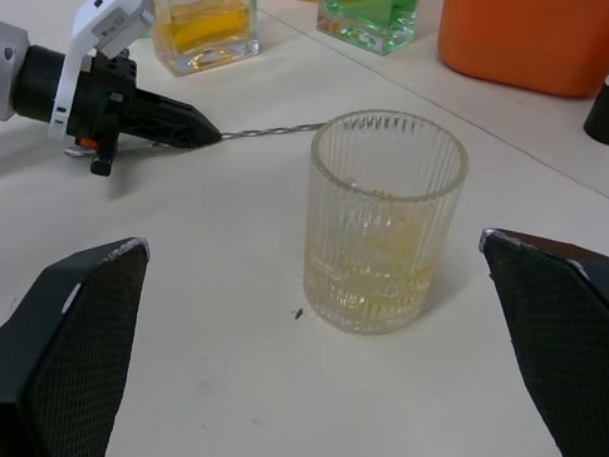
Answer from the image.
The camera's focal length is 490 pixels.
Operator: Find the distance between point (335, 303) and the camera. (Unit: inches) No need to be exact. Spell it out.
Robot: ten inches
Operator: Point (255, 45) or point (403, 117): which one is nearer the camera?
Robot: point (403, 117)
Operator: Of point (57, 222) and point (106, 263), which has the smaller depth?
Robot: point (106, 263)
